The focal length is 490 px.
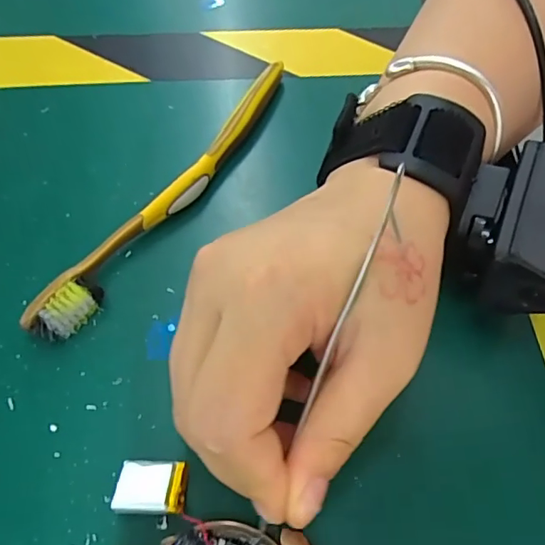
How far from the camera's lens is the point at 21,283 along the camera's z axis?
8.37 inches

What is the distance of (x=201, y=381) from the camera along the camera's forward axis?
0.128 meters

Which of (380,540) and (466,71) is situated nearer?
(380,540)

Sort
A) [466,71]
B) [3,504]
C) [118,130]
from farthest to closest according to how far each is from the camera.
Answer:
[118,130] > [466,71] > [3,504]

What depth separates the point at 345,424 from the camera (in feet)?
0.469

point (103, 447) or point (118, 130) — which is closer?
point (103, 447)

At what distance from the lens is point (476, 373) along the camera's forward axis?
0.204 meters

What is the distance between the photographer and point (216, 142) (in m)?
0.237

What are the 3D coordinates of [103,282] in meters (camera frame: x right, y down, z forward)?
(-0.072, 0.005, 0.215)

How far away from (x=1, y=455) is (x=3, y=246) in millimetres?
92

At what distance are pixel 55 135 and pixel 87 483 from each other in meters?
0.172

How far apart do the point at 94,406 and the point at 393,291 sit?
0.396 feet

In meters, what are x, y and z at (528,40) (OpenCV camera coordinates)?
(0.105, -0.094, 0.211)

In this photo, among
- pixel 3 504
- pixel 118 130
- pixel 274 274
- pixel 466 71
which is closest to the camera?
pixel 274 274

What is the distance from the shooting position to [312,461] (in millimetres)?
139

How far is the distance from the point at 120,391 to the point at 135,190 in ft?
0.326

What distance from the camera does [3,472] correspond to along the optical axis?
0.172m

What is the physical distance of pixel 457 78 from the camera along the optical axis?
7.84 inches

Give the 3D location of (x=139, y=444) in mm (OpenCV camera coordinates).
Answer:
(-49, 64, 179)

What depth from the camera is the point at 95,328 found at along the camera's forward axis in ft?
0.665

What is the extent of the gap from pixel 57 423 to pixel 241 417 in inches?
3.78

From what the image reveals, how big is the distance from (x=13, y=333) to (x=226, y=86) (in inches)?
6.61

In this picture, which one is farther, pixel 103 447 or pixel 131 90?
pixel 131 90
